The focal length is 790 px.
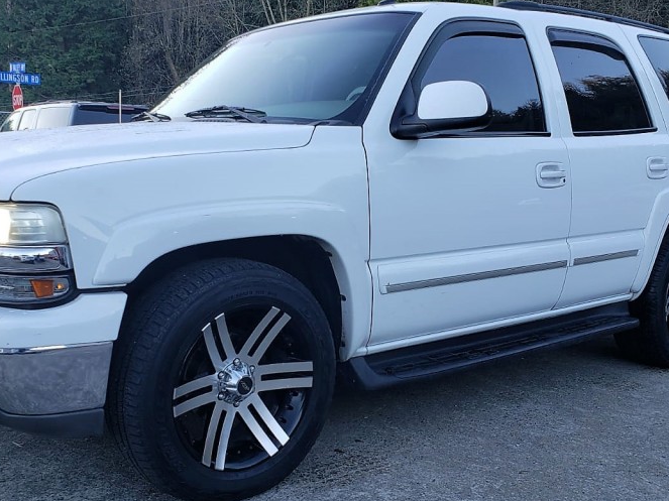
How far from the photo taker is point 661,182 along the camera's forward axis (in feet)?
14.6

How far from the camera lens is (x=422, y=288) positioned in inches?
129

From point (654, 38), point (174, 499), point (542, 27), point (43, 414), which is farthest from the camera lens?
point (654, 38)

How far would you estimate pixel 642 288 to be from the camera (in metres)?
4.52

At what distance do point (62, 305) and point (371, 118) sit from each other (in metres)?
1.43

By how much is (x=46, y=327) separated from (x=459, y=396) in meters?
2.41

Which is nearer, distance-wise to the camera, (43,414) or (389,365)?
(43,414)

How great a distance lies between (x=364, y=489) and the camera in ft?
9.77

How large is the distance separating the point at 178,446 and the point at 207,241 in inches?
27.4

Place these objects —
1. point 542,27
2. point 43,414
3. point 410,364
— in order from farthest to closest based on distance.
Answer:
point 542,27 > point 410,364 > point 43,414

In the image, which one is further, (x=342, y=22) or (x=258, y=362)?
(x=342, y=22)

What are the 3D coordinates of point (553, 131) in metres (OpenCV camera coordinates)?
(1.04, -0.57, 3.87)

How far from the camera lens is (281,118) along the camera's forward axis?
10.8 ft

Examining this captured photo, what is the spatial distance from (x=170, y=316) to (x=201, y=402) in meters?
0.36

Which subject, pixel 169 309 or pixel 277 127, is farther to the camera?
pixel 277 127

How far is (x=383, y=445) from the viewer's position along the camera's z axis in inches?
135

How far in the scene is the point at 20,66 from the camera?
64.7 ft

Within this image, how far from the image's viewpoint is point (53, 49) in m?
38.4

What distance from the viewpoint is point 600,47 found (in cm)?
435

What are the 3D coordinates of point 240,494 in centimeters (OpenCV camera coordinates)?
(-34, 88, 282)

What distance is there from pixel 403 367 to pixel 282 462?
688mm

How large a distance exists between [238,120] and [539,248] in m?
1.52

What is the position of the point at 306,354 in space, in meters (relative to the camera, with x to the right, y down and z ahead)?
(-0.11, 0.38, 2.92)
